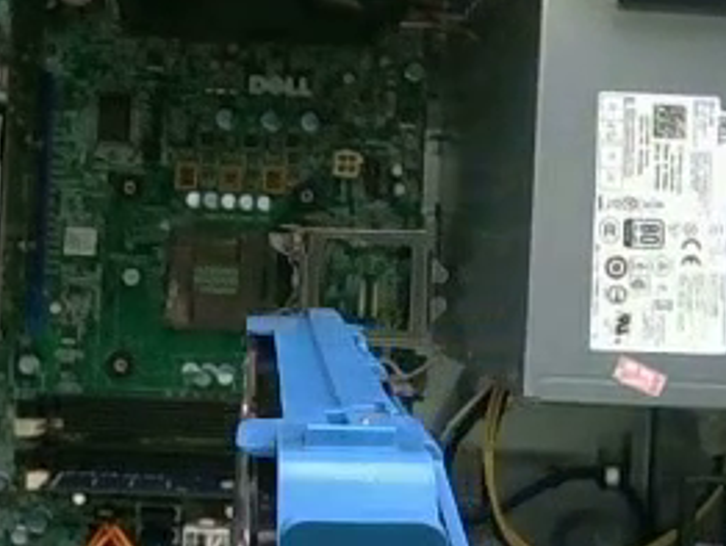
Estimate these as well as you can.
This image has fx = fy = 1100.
Operator: Determine the additional camera distance of the point at (331, 112) over the point at (580, 309). (in inches)
Robot: 5.1 in
Operator: nearer the camera? the point at (317, 430) or the point at (475, 336)
Robot: the point at (317, 430)
Operator: depth from camera for the point at (497, 541)
(in inches)
Robot: 19.0 in
Operator: the camera and the point at (203, 48) more than 38 in apart?
Robot: nope
Operator: Camera distance of the point at (389, 425)? (in inches)
Robot: 5.5 in
